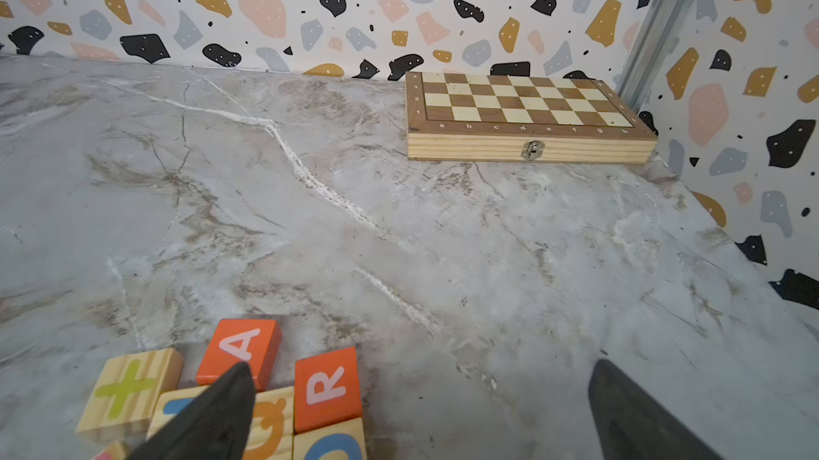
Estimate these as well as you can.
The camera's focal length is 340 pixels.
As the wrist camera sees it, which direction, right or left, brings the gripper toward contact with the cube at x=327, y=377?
left

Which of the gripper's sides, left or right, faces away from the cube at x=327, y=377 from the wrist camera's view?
right

